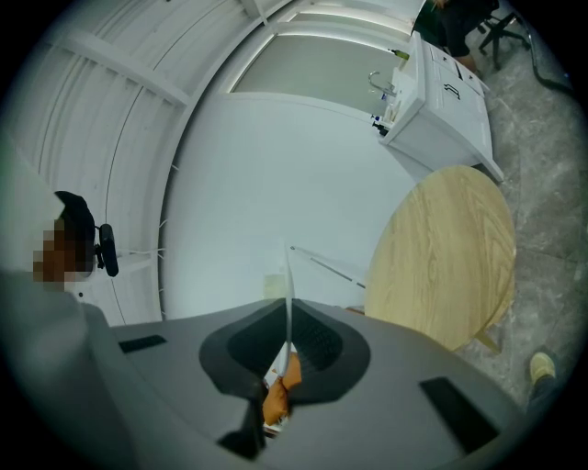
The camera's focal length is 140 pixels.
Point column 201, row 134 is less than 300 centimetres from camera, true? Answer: Yes
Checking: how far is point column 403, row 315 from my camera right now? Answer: From where the picture was taken, point column 403, row 315 is about 25.7 centimetres away.
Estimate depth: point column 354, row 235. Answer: The range from the camera to point column 354, row 235 is 90.9 centimetres.
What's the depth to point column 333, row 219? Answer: Measured from the camera, point column 333, row 219 is 92.1 centimetres away.
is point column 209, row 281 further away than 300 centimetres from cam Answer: No
